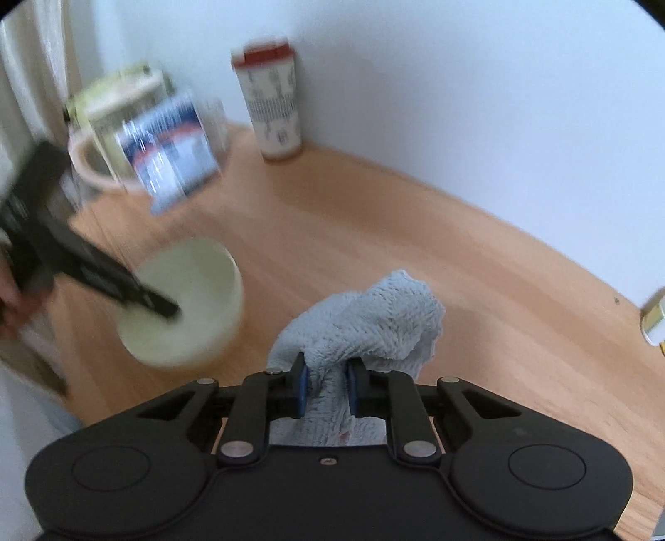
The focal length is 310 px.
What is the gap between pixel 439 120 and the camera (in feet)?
0.87

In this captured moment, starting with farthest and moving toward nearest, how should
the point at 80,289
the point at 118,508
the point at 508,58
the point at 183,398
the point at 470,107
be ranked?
the point at 80,289 > the point at 470,107 > the point at 508,58 > the point at 183,398 > the point at 118,508

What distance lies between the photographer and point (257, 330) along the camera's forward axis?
0.852ft

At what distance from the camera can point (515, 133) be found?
215mm

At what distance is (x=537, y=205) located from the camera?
9.69 inches

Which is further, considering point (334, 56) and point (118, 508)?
point (334, 56)

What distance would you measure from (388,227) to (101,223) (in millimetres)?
476

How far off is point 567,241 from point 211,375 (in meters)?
0.36

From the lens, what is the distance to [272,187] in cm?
37.3

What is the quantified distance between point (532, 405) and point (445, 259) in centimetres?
15.5

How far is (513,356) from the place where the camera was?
0.21m

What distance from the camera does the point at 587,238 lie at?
8.62 inches

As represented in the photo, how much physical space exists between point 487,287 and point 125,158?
0.53 m

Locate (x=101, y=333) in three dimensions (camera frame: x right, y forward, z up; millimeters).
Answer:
(-272, 277, -52)

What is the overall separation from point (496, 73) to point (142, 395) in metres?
0.43

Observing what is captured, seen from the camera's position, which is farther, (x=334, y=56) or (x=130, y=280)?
(x=334, y=56)

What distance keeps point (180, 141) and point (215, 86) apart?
0.22 m

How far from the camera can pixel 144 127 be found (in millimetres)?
326

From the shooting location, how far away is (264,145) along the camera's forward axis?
1.301ft

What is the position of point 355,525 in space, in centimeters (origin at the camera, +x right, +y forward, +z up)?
(0.3, 3.7, -3.7)

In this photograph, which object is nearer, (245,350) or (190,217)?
(245,350)

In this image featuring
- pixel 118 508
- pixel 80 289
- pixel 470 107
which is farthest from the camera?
pixel 80 289

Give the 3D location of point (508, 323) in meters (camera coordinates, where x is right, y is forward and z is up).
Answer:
(0.149, 0.231, -0.030)
